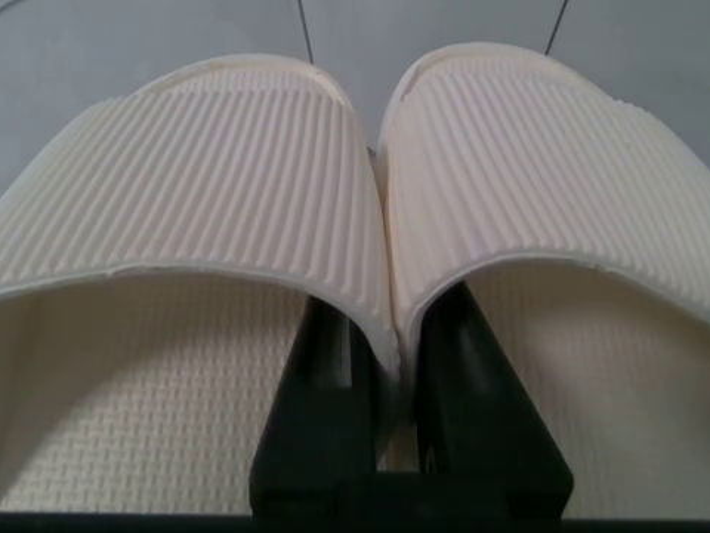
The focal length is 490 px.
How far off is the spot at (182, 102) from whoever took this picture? 13.0 centimeters
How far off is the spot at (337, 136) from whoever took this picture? 12.6 centimeters
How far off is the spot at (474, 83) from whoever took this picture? 14.1 centimeters
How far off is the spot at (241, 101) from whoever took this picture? 13.2 centimeters
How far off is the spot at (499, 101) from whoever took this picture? 13.1 centimeters
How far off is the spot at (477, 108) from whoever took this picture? 12.8 centimeters
